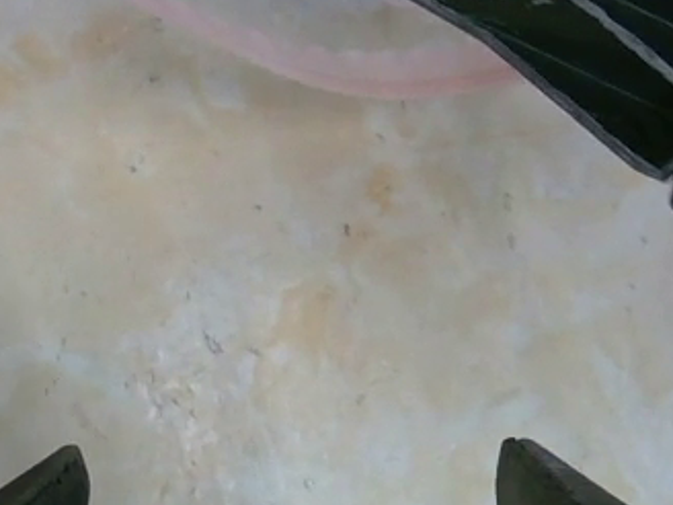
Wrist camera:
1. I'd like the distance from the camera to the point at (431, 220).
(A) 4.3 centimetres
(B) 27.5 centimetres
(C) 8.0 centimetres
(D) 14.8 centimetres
(B)
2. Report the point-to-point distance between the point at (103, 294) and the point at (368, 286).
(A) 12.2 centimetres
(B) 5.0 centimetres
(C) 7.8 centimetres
(C)
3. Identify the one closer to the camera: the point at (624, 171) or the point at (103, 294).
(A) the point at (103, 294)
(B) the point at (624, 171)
(A)
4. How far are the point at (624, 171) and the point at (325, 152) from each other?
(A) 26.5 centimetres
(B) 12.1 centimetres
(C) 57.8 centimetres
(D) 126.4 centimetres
(B)
